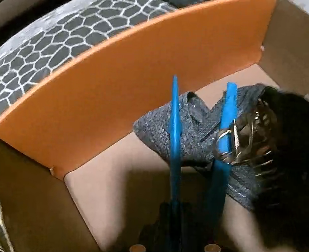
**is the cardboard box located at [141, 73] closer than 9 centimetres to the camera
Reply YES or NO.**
NO.

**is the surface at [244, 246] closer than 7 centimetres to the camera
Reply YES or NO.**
NO.

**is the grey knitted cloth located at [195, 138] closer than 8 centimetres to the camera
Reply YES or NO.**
NO.

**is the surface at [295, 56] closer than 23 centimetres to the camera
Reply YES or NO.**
YES.

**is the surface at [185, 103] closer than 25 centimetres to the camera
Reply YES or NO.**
YES.

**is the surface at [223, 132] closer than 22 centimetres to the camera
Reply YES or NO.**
YES.

